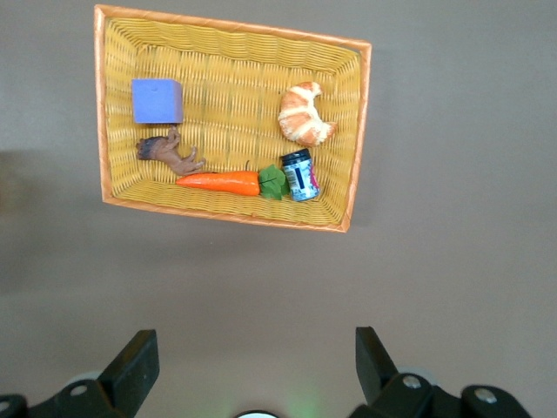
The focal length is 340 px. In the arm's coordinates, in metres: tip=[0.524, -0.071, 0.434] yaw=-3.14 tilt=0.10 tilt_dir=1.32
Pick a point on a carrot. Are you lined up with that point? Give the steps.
Carrot: at (242, 183)
Spot straight below the gripper: (277, 195)
Gap right in the image ≈ -0.057 m
Gap up in the image ≈ 0.020 m
Image right, in the arm's axes = (cos(yaw), sin(yaw)) = (cos(-3.14), sin(-3.14)) = (-1.000, -0.002)
Image up, in the arm's axes = (-sin(yaw), cos(yaw)) = (0.002, -1.000)
Move = gap right × image right + gap up × image up = -0.057 × (-1.000, -0.002) + 0.020 × (0.002, -1.000) = (0.057, -0.020) m
Goal = tip + move = (0.524, -0.071) + (0.057, -0.020) = (0.581, -0.091) m
Distance to move = √(0.057² + (-0.020)²) = 0.060 m
Lined up (within 0.02 m)? 0.060 ≥ 0.02, so no
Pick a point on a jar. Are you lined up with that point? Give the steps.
Jar: at (297, 163)
Spot straight below the gripper: (277, 195)
Gap right in the image ≈ 0.032 m
Gap up in the image ≈ 0.053 m
Image right, in the arm's axes = (cos(yaw), sin(yaw)) = (cos(-3.14), sin(-3.14)) = (-1.000, -0.002)
Image up, in the arm's axes = (-sin(yaw), cos(yaw)) = (0.002, -1.000)
Move = gap right × image right + gap up × image up = 0.032 × (-1.000, -0.002) + 0.053 × (0.002, -1.000) = (-0.032, -0.053) m
Goal = tip + move = (0.524, -0.071) + (-0.032, -0.053) = (0.492, -0.124) m
Distance to move = √((-0.032)² + (-0.053)²) = 0.062 m
Lined up (within 0.02 m)? 0.062 ≥ 0.02, so no
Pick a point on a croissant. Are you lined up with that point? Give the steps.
Croissant: at (302, 126)
Spot straight below the gripper: (277, 195)
Gap right in the image ≈ 0.039 m
Gap up in the image ≈ 0.109 m
Image right, in the arm's axes = (cos(yaw), sin(yaw)) = (cos(-3.14), sin(-3.14)) = (-1.000, -0.002)
Image up, in the arm's axes = (-sin(yaw), cos(yaw)) = (0.002, -1.000)
Move = gap right × image right + gap up × image up = 0.039 × (-1.000, -0.002) + 0.109 × (0.002, -1.000) = (-0.039, -0.109) m
Goal = tip + move = (0.524, -0.071) + (-0.039, -0.109) = (0.485, -0.180) m
Distance to move = √((-0.039)² + (-0.109)²) = 0.116 m
Lined up (within 0.02 m)? 0.116 ≥ 0.02, so no
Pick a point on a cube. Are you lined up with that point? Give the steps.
Cube: at (155, 96)
Spot straight below the gripper: (277, 195)
Gap right in the image ≈ -0.178 m
Gap up in the image ≈ 0.154 m
Image right, in the arm's axes = (cos(yaw), sin(yaw)) = (cos(-3.14), sin(-3.14)) = (-1.000, -0.002)
Image up, in the arm's axes = (-sin(yaw), cos(yaw)) = (0.002, -1.000)
Move = gap right × image right + gap up × image up = -0.178 × (-1.000, -0.002) + 0.154 × (0.002, -1.000) = (0.178, -0.154) m
Goal = tip + move = (0.524, -0.071) + (0.178, -0.154) = (0.702, -0.225) m
Distance to move = √(0.178² + (-0.154)²) = 0.235 m
Lined up (within 0.02 m)? 0.235 ≥ 0.02, so no
